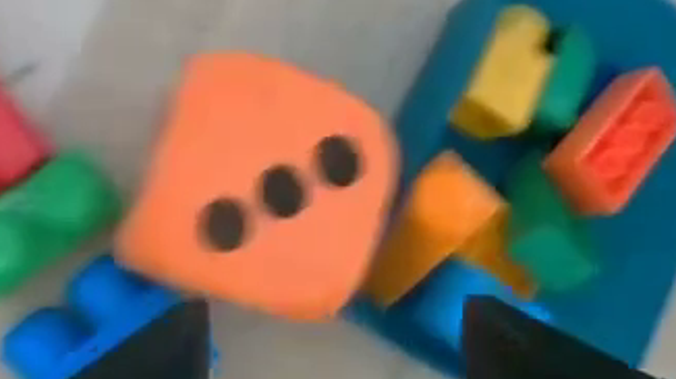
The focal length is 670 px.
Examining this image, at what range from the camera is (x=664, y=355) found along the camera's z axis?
1.194 feet

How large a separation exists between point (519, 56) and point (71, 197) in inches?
7.81

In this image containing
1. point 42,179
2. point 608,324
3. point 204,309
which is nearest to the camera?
point 204,309

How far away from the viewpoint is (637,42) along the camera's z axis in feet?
1.038

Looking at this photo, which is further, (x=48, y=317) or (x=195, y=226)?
(x=48, y=317)

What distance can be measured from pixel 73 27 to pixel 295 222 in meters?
0.132

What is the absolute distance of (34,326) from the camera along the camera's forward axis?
0.759ft

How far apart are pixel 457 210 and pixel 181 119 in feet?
0.357

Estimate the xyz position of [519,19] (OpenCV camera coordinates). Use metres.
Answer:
(0.079, -0.075, 0.307)

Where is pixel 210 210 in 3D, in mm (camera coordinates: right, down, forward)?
(-40, 6, 204)

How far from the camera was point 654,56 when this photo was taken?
12.56 inches

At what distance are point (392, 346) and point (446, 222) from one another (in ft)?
0.271

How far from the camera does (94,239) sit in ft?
0.841

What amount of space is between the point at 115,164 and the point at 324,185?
101mm

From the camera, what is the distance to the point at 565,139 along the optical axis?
31.1 centimetres

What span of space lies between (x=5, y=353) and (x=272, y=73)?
5.45 inches

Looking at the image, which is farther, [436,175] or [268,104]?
[436,175]

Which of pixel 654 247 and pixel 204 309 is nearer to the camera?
pixel 204 309

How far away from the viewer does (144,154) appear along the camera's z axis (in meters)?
0.273

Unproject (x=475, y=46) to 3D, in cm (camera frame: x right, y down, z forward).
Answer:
(5.3, -5.6, 27.0)

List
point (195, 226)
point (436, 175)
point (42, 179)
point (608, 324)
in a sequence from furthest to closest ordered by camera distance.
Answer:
point (608, 324)
point (436, 175)
point (42, 179)
point (195, 226)

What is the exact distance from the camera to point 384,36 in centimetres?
31.7

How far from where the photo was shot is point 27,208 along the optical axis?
0.226m
